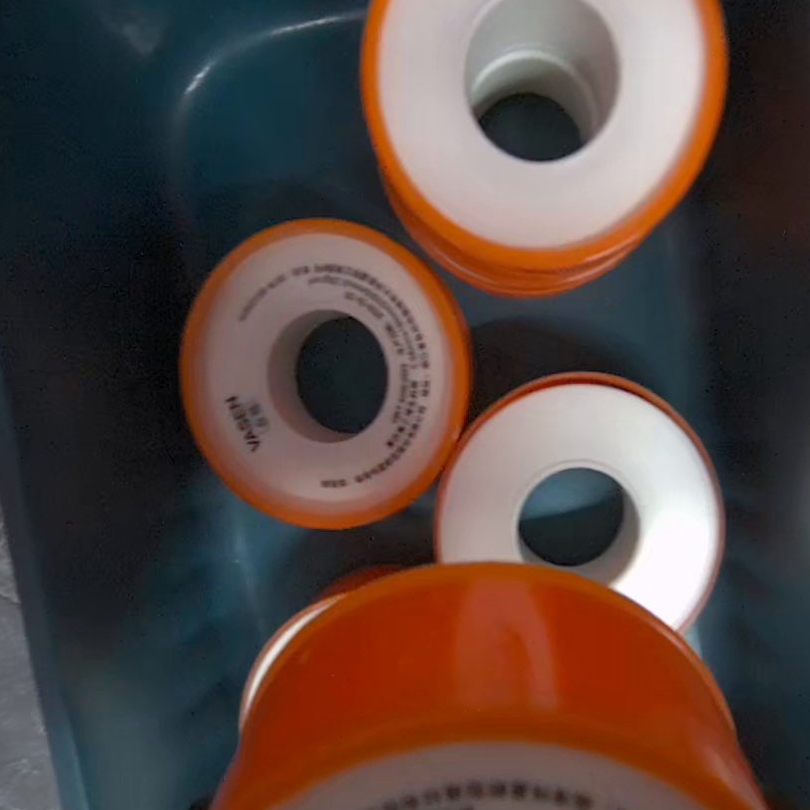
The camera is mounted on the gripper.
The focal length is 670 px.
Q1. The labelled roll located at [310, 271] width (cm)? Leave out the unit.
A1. 6.9

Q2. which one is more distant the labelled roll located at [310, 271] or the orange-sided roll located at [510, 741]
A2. labelled roll

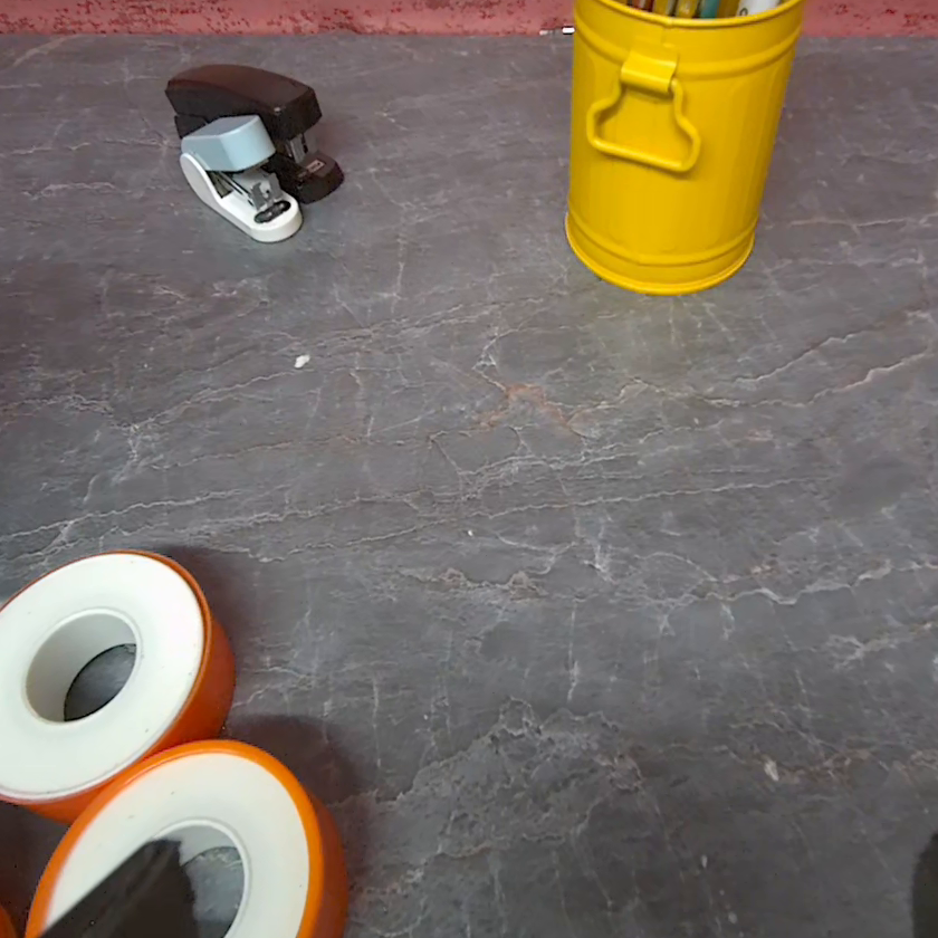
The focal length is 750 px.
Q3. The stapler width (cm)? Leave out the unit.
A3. 6.7

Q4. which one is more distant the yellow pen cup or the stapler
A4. stapler

